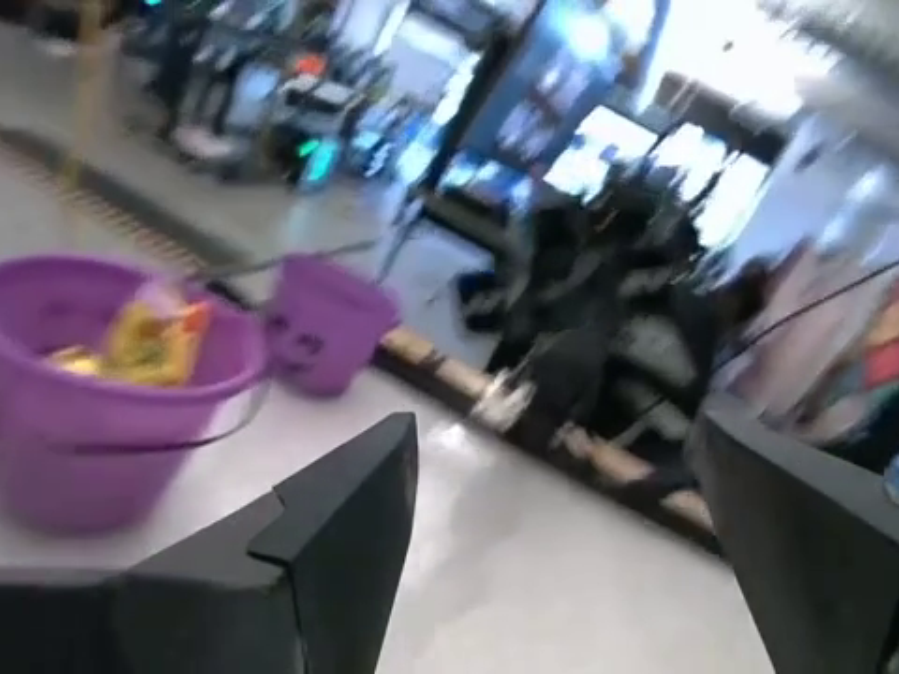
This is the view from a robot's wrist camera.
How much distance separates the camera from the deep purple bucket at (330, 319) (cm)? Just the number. 62.0
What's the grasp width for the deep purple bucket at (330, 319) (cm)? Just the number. 11.7
